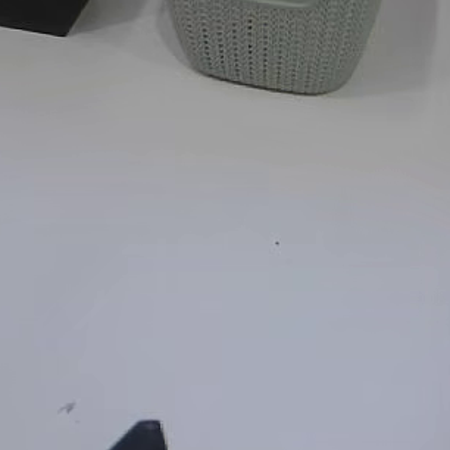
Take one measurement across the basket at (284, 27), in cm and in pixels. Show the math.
Real size ≈ 13.5 cm
Opposite edges: (175, 27), (371, 27)
Size in pixels = 371 - 175 = 196 px
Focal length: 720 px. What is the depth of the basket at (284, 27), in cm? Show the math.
Depth = focal length * real size / size in pixels = 720 * 13.5 / 196 = 49.6 cm
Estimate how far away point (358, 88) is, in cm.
53.4
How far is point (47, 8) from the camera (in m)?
0.525
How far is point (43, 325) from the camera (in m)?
0.381
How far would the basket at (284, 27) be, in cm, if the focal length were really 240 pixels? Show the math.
Depth = focal length * real size / size in pixels = 240 * 13.5 / 196 = 16.5 cm
